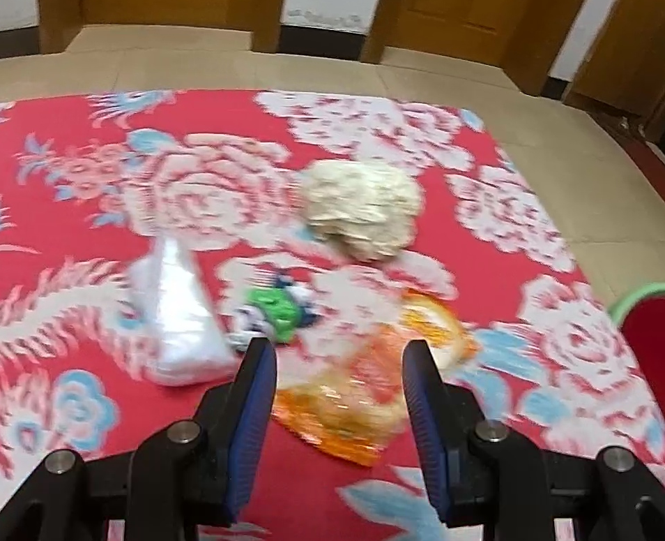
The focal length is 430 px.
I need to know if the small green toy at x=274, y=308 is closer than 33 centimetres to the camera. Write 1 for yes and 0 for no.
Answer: 1
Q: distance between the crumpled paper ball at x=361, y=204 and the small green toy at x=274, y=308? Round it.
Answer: Around 7 centimetres, point to point.
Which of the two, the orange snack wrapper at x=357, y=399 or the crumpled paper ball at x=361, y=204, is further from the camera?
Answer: My answer is the crumpled paper ball.
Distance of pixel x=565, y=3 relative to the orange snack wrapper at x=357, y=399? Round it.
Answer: About 212 centimetres apart.
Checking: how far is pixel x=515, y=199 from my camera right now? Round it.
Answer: It's roughly 32 centimetres from the lens.
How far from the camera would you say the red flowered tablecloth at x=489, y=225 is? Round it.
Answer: Estimated at 29 centimetres.
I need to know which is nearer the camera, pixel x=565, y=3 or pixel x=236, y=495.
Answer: Closer: pixel x=236, y=495
